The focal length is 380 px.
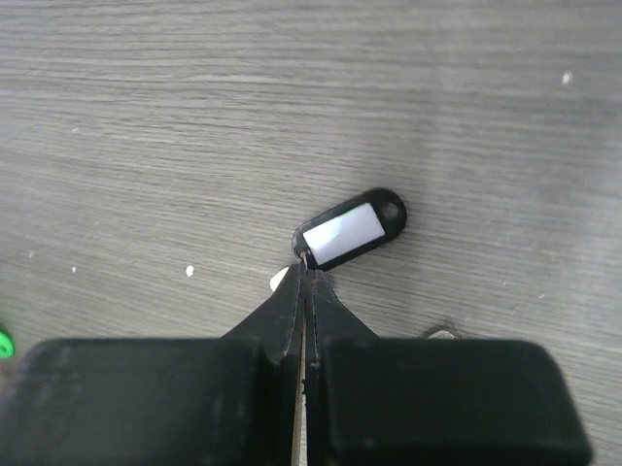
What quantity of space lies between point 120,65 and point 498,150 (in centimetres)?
17.2

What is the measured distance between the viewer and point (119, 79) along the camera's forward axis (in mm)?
182

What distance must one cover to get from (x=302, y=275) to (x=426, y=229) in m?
0.05

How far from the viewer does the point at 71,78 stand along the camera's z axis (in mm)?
192

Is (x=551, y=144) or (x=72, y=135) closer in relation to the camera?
(x=551, y=144)

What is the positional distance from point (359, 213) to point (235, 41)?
0.09m

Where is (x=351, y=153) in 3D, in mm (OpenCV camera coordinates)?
(15, -31, 152)

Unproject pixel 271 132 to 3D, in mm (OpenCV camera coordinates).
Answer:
(-17, -42, 161)

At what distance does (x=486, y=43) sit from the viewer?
0.13 m

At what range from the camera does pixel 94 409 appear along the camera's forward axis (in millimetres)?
31

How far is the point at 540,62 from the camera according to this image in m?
0.12

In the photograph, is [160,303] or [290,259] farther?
[160,303]

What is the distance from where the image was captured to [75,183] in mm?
204

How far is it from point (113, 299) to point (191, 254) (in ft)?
0.20

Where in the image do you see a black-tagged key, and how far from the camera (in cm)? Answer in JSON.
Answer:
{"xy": [352, 228], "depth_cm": 15.0}

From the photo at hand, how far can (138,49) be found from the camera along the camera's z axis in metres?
0.18

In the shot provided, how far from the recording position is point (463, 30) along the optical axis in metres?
0.13
